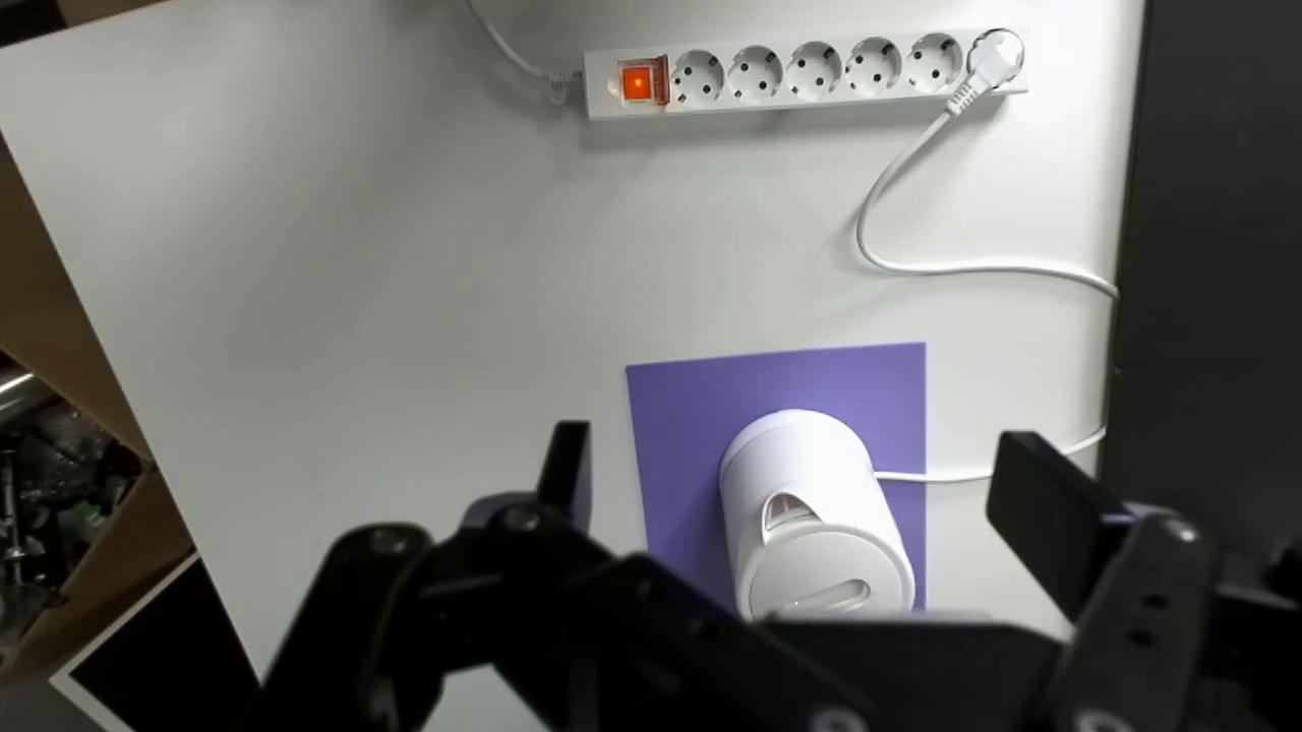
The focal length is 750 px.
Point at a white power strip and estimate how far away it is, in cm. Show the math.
Position in the image: (870, 67)
Edges: (585, 85), (966, 63)
Size in the image = sqrt((966 - 585)^2 + (85 - 63)^2) = 382 px
Physical size ≈ 27.7 cm
Distance from the camera = focal length * physical size / size in the image = 750 * 27.7 / 382 = 54.4 cm
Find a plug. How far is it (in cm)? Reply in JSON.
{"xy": [997, 54], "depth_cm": 52.5}
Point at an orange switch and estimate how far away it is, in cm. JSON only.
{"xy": [635, 74], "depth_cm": 55.2}
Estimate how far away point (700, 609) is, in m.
0.089
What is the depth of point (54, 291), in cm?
81.4
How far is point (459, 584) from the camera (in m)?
0.110
